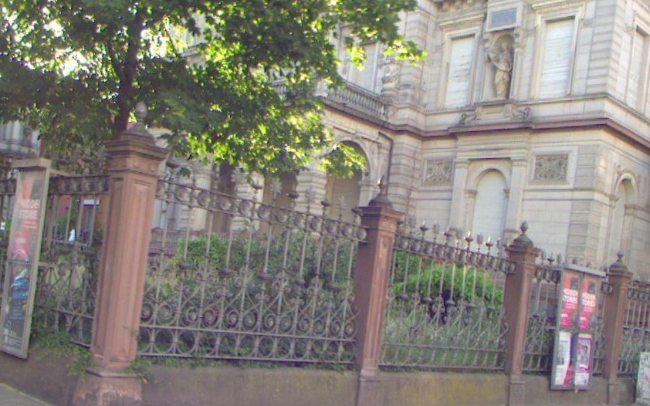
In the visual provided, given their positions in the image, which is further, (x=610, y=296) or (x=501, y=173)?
(x=501, y=173)

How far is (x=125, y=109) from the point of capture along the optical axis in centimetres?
962

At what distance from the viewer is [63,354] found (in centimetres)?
706

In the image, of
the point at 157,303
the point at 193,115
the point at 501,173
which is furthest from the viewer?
the point at 501,173

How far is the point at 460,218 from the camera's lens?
1166 inches

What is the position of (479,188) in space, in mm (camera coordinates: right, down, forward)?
(5887, -489, 29659)

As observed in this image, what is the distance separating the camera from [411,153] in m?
30.9

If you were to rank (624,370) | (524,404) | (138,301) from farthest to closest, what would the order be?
(624,370) > (524,404) > (138,301)

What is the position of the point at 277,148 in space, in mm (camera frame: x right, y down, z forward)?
(-531, -571, 8603)

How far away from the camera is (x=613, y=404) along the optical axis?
13.6m

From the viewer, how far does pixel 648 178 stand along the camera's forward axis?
29027mm

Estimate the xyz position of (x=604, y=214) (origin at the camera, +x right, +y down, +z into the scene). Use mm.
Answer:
(9639, 423, 26725)

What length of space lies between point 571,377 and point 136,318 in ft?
27.5

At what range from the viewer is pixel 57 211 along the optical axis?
784 centimetres

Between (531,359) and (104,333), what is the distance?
7.89m

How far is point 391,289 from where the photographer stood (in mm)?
9434

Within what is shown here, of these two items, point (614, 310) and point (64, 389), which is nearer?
point (64, 389)

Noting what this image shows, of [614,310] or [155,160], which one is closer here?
[155,160]

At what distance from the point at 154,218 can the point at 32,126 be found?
4.82m

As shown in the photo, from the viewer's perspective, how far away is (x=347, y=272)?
1036 centimetres

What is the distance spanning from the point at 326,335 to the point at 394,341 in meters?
1.16

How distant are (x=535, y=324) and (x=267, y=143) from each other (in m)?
5.31

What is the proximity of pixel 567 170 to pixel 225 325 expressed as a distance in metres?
21.5
